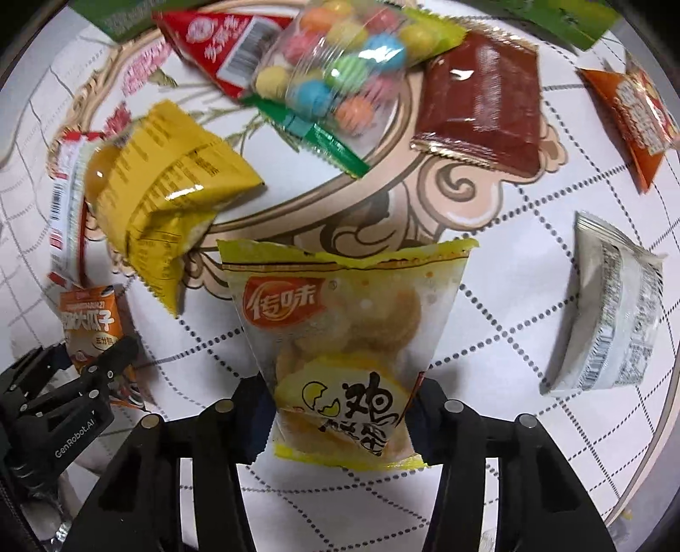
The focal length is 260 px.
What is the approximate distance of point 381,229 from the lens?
0.09m

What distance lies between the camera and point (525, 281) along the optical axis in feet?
0.28

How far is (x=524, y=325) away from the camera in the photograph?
0.09 metres

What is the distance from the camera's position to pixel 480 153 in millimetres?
80

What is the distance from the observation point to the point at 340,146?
0.287ft

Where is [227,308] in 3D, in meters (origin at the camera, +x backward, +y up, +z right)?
(-0.109, -0.011, -0.047)

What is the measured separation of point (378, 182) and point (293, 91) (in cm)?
4.9

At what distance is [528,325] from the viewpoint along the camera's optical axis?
88mm

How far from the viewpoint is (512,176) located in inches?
3.15

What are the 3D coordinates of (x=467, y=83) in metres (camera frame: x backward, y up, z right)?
(-0.071, 0.079, 0.052)

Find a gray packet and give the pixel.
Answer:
(608, 314)

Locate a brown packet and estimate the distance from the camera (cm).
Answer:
(480, 102), 7.2 cm

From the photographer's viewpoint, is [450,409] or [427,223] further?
[427,223]

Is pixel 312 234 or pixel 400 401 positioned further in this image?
pixel 312 234

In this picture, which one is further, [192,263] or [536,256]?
[192,263]

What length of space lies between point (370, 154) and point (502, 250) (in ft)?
0.20

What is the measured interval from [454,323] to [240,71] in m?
0.14

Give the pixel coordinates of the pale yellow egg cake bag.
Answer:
(349, 336)

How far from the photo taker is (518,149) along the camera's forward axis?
2.97 inches

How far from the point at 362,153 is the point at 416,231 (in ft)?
0.11
